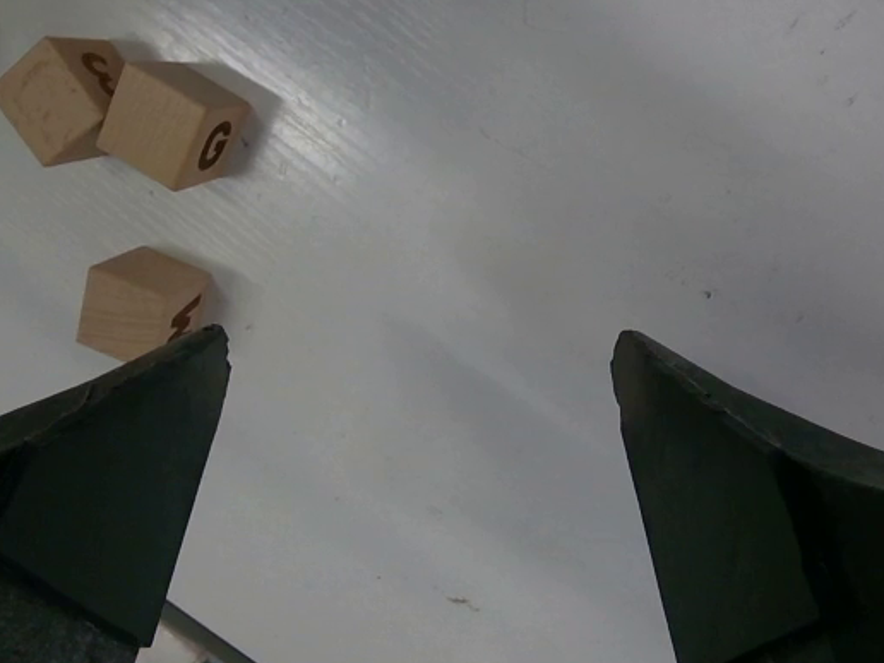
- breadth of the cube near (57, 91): 1.6 inches
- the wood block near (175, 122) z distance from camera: 8.0 inches
